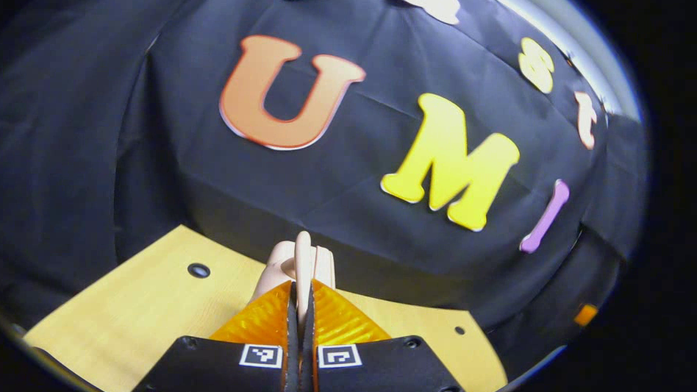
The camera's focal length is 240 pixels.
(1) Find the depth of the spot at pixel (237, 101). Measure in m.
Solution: 0.427 meters.
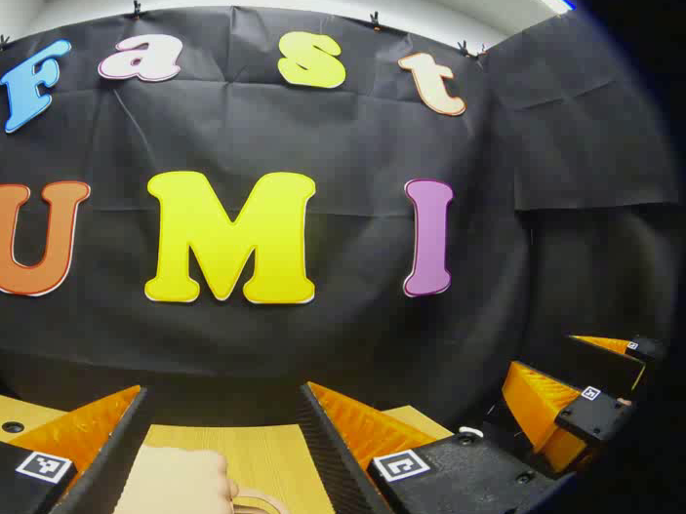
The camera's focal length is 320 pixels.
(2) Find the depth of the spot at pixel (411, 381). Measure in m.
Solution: 0.703 meters.
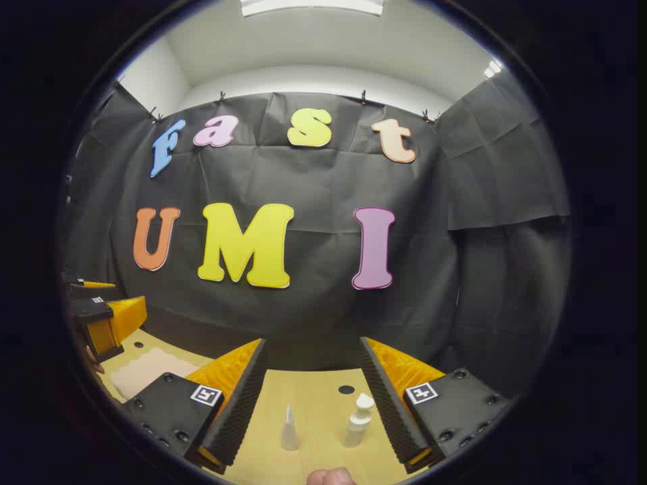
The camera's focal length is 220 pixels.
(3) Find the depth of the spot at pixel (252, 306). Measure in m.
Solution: 0.764 meters.
